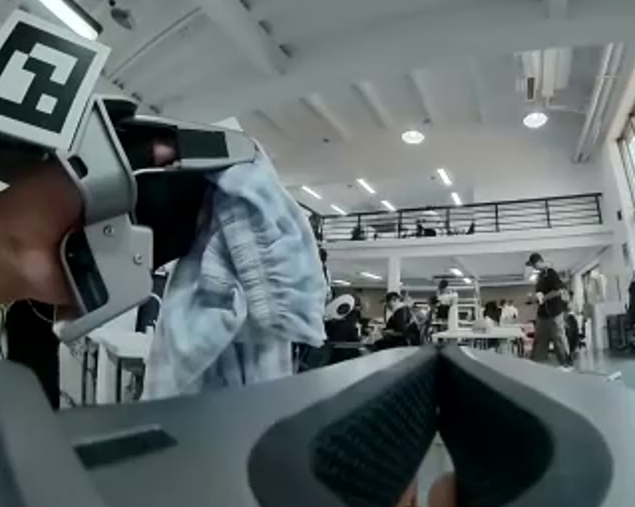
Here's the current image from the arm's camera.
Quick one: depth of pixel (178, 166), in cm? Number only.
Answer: 20.2
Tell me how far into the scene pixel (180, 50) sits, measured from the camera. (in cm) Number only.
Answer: 226.0
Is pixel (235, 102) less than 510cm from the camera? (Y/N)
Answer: Y
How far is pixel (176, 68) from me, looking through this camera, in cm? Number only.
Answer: 249.9
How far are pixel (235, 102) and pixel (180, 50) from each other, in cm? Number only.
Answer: 65.2
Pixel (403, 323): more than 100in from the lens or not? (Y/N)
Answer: Y
